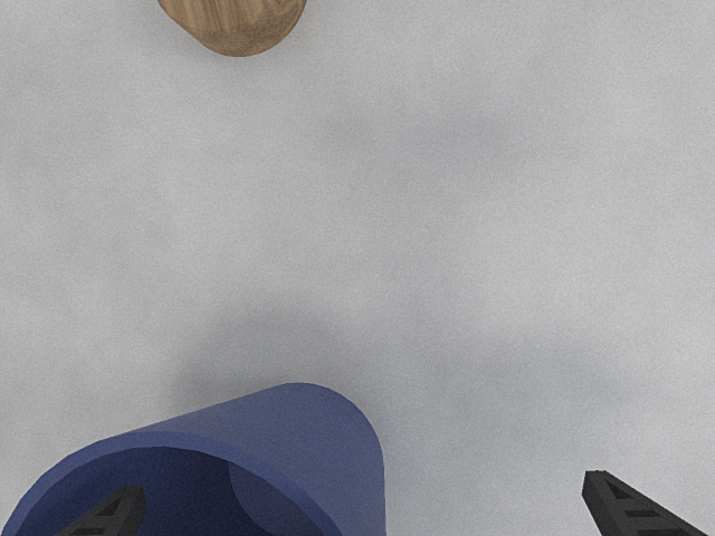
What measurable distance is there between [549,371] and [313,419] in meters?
0.083

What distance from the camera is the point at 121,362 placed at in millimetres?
201

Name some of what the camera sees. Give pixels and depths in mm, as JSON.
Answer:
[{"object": "cup", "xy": [220, 494], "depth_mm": 183}]

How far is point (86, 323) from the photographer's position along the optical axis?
0.203m

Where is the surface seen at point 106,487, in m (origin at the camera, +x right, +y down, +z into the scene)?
(-0.062, 0.054, 0.129)

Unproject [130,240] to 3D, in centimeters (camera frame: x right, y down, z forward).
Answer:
(-8.6, -1.0, 19.9)

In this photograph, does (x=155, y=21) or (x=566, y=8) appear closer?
(x=566, y=8)

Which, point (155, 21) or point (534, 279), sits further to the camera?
point (155, 21)

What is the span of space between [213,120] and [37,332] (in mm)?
110

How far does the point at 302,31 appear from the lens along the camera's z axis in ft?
0.605

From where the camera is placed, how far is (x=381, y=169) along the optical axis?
0.593ft

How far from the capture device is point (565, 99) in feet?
0.556

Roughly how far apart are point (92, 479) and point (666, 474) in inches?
6.60

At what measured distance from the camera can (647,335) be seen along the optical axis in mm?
167

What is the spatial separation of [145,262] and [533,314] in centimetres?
14.2

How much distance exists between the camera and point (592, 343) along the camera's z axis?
0.170 meters

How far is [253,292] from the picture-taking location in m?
0.191
